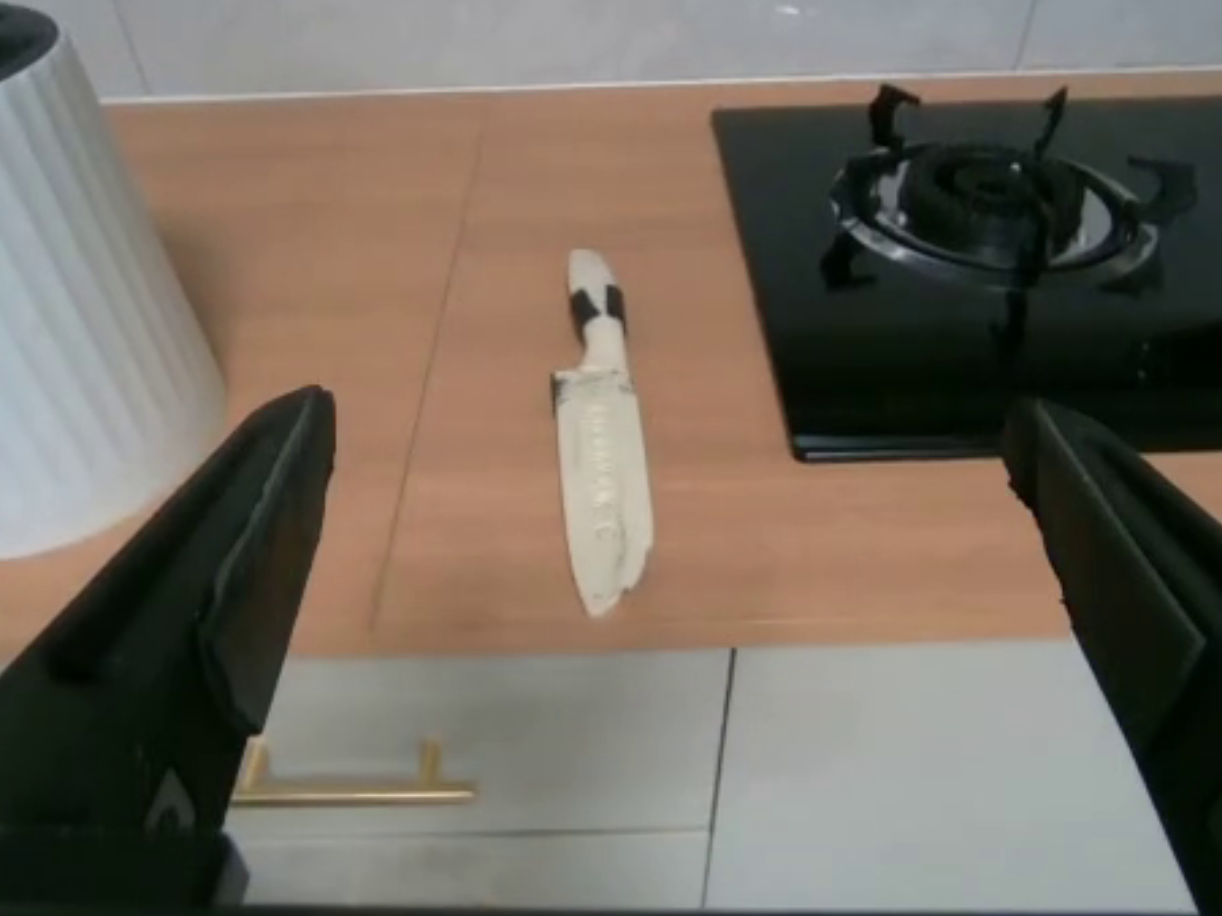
The knife at pixel (605, 481) has a width of 4.0 centimeters.
